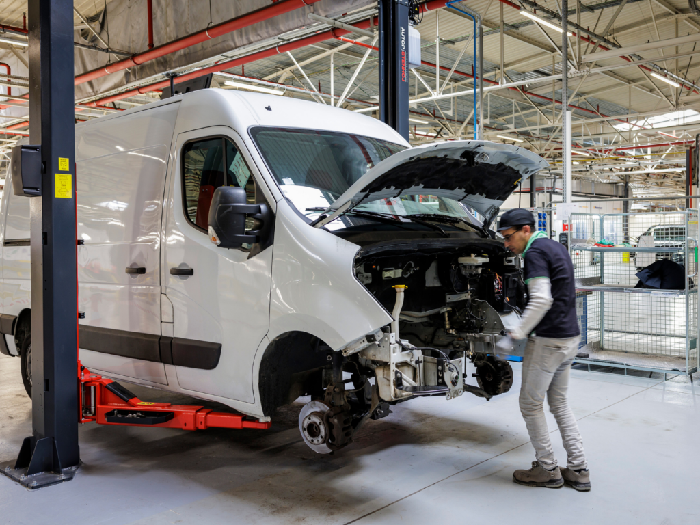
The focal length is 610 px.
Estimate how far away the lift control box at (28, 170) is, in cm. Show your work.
Edge pixels: (26, 144), (26, 196)
Physical size ≈ 31.0 cm
Size in pixels = 196 − 144 = 52 px
Distance from the camera = focal length × physical size ÷ size in pixels = 610 × 31.0 ÷ 52 = 363.7 cm
